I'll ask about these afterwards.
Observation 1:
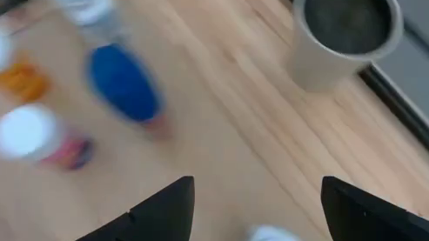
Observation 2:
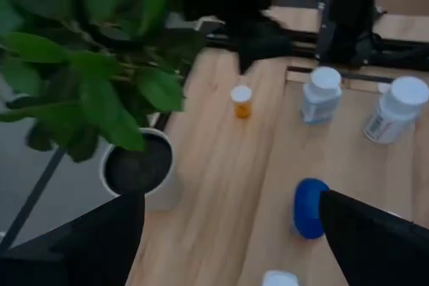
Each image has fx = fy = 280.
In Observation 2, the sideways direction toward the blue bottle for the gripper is right.
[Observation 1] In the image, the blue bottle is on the left.
